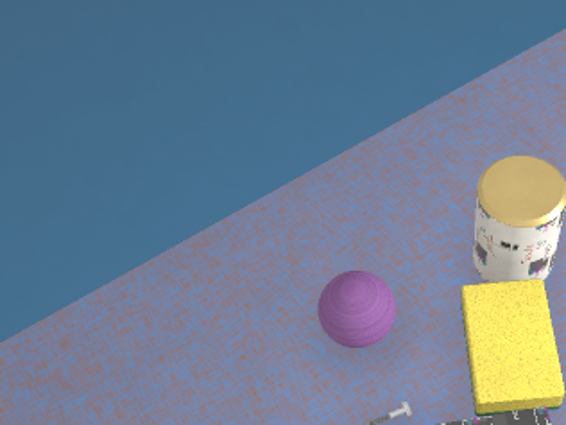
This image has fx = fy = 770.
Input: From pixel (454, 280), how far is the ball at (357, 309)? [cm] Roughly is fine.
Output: 12 centimetres
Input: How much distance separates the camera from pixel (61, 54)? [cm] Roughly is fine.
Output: 232 centimetres
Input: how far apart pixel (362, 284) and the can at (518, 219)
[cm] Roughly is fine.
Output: 14 centimetres
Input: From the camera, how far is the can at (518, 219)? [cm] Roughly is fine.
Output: 59 centimetres
